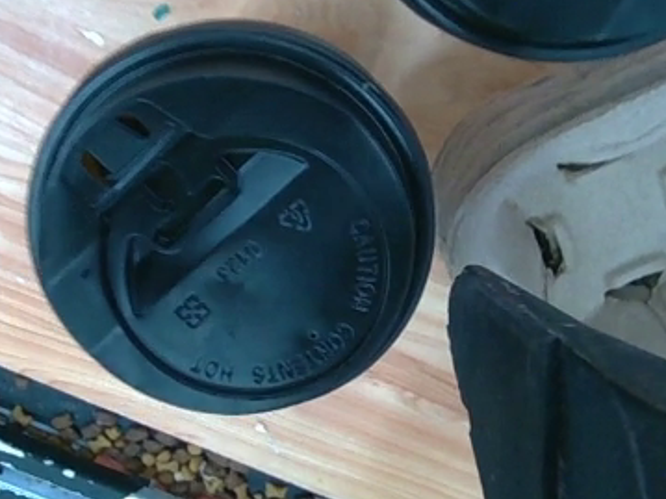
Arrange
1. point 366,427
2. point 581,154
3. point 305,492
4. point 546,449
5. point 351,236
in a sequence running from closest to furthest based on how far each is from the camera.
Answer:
point 546,449, point 351,236, point 581,154, point 366,427, point 305,492

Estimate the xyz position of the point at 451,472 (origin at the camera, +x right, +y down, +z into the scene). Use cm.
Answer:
(4.6, 8.8, 33.4)

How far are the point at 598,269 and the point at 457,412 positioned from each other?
0.09 metres

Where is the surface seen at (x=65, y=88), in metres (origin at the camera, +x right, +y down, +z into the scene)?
(-0.094, -0.056, 0.267)

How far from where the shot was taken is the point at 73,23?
0.26 meters

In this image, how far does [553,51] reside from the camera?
0.15 m

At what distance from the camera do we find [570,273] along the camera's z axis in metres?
0.26

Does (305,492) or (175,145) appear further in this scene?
(305,492)

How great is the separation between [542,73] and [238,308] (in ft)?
0.51

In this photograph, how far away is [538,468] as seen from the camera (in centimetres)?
10.8

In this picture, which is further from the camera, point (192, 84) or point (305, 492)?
point (305, 492)

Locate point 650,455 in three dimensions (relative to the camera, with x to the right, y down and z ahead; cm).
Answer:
(2.9, 1.9, 8.0)

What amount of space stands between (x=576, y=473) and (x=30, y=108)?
23.1cm

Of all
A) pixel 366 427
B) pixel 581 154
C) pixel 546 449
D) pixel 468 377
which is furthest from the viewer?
pixel 366 427

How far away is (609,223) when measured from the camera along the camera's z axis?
9.88 inches

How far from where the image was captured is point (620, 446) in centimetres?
8.6

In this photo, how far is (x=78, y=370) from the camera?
0.31 meters

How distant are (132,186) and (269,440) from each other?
0.19 metres

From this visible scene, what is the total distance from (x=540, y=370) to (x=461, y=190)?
0.11 metres

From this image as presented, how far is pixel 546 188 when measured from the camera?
24.4 cm

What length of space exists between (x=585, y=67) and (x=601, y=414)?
0.479 feet

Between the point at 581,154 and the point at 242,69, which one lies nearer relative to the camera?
the point at 242,69

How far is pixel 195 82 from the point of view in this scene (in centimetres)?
15.0
